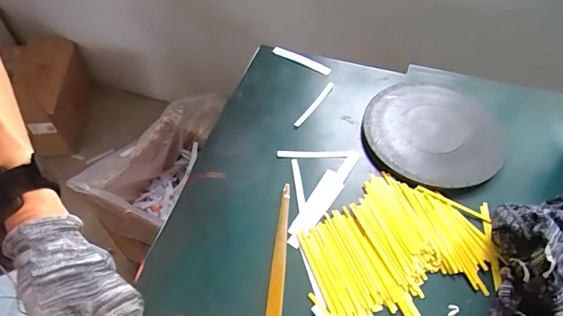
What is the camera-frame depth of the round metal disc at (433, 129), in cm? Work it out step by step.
Edge pixels: (363, 135), (503, 135)
True size across the view: about 20.4 cm
Size in the image = 503 - 363 = 140 px
Focal length: about 410 px
Depth = focal length * true size / size in the image = 410 * 20.4 / 140 = 59.7 cm
